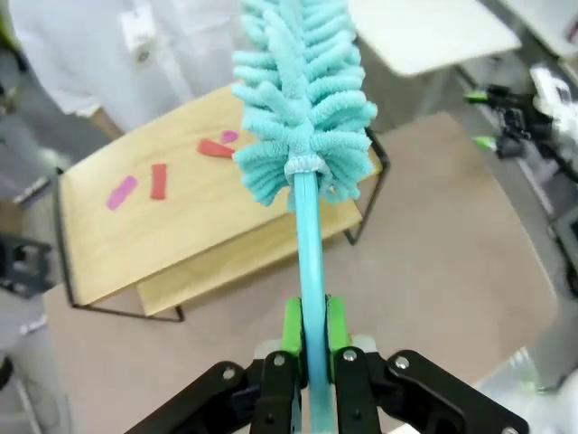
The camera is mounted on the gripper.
Operator: Work out how far the shelf at <172, 231> is from the camera's viewpoint. I need it in centimeters.
Robot: 35.1 cm.
Operator: Could you estimate how far the fluffy duster at <302, 100> is from the camera (centimeters)?
Robot: 12.8 cm.
Operator: How far from the camera would you say the point at <27, 76> is (centimeters)?
Robot: 205.3 cm.
Operator: Estimate how far the point at <500, 346> lies from the shelf at <172, 231> in the physical scene. I need it in centimeters.
Robot: 68.5 cm.
Operator: Please compare the point at <69, 125> and the point at <500, 346> and say which is nearer to the camera.
Robot: The point at <500, 346>.
Operator: Tell which is farther away: the point at <125, 279> or the point at <375, 278>.
Robot: The point at <375, 278>.
